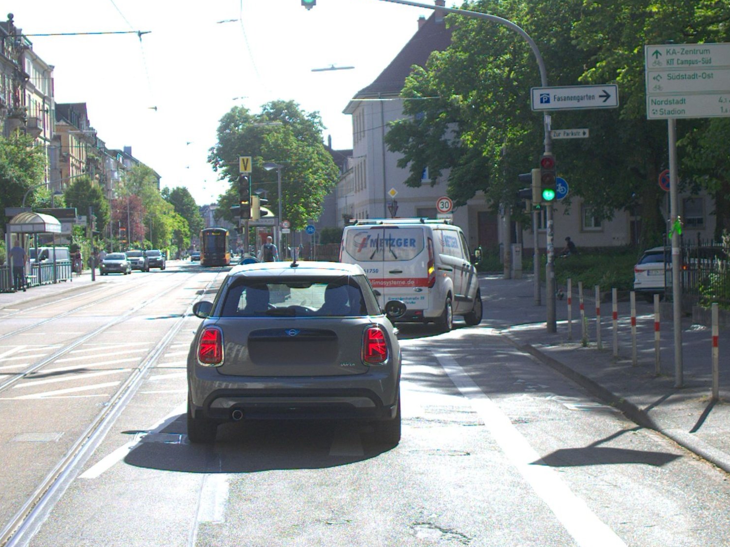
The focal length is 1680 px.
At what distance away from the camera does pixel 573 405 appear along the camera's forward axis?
16.5 metres

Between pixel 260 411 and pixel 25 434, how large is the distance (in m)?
2.13

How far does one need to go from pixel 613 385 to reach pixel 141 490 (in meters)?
9.08

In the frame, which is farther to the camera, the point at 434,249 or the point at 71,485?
the point at 434,249

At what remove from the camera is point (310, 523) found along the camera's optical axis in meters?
9.24

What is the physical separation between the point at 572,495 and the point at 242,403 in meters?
2.96

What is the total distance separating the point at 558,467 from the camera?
12.0 meters

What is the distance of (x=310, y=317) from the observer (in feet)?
41.4

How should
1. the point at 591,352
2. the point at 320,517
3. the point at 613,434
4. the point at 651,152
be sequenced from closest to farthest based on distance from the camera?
the point at 320,517
the point at 613,434
the point at 591,352
the point at 651,152

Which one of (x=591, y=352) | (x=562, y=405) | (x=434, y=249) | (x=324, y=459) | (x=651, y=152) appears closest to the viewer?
(x=324, y=459)

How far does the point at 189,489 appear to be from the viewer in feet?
34.3

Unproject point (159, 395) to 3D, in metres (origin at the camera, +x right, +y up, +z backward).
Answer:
(-2.03, -1.20, -16.64)

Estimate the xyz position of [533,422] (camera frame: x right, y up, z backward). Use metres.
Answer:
(1.50, -1.32, -15.00)

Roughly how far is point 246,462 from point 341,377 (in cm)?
102

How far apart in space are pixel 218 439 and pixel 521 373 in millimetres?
8026

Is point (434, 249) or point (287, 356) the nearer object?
point (287, 356)

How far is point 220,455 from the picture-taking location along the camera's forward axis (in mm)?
12299

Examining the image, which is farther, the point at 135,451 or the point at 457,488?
the point at 135,451

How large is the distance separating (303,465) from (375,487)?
3.82 feet

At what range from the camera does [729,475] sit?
1198 cm

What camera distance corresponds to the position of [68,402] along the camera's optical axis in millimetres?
15958

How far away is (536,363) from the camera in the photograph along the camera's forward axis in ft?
71.8

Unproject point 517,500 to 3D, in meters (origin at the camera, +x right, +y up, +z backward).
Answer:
(0.92, -1.36, -10.19)
